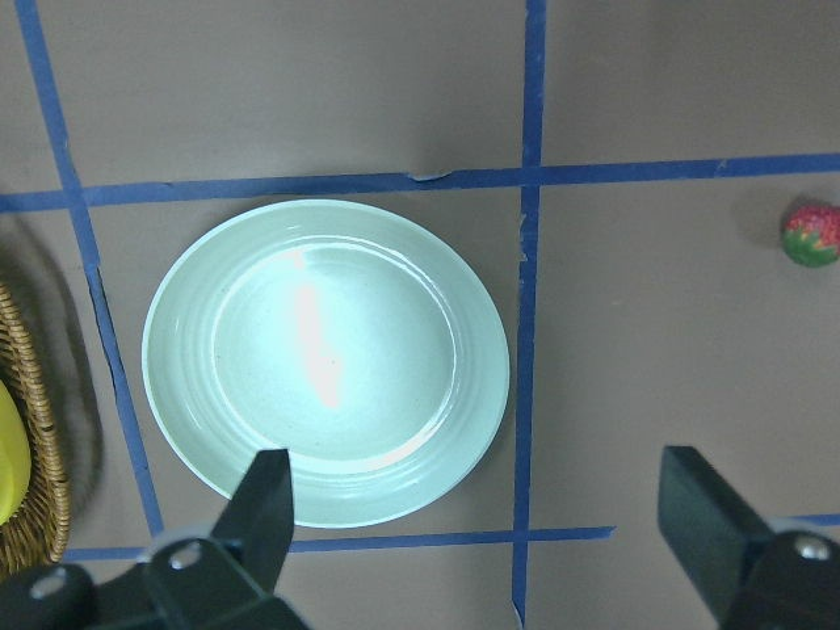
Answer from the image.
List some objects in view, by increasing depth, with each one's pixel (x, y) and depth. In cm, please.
red strawberry: [811, 234]; 30.8 cm
yellow fruit: [15, 456]; 33.6 cm
light green plate: [351, 339]; 34.5 cm
brown wicker basket: [38, 532]; 36.7 cm

